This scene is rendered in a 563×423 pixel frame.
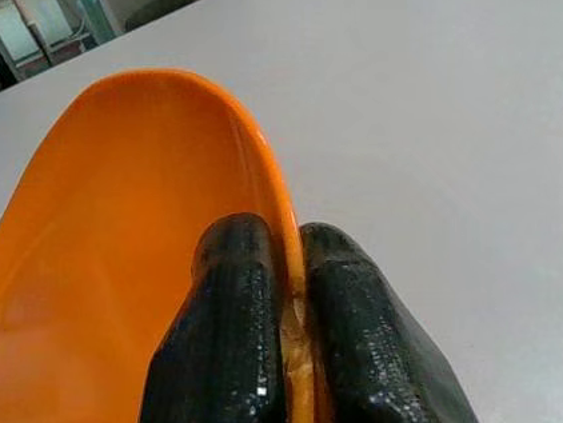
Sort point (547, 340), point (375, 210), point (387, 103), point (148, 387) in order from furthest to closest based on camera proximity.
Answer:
point (387, 103), point (375, 210), point (547, 340), point (148, 387)

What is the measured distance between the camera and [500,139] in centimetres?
28.9

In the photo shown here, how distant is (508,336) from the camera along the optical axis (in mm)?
197

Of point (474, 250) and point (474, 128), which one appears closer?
point (474, 250)

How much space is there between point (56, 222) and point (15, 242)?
2.3 cm

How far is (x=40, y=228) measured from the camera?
0.21 meters

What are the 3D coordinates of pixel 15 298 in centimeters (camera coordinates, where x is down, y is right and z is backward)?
(3.5, -10.8, -21.3)

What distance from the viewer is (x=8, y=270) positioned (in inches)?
8.50

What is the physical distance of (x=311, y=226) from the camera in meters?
0.09

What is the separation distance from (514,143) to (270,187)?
22.3 cm

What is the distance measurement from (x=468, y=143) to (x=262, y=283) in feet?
0.82

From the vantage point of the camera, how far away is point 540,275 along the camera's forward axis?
0.702 ft

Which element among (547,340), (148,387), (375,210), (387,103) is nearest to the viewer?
(148,387)

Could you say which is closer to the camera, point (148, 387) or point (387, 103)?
point (148, 387)

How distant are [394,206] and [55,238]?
158 mm

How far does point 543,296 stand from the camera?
206 millimetres

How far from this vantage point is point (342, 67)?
0.42 metres

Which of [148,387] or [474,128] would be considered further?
[474,128]

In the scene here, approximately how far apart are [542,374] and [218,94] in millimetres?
140

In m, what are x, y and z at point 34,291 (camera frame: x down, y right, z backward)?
(0.032, -0.099, -0.211)

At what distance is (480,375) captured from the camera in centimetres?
18.8

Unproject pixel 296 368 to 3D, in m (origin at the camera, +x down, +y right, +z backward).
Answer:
(0.020, 0.002, -0.071)
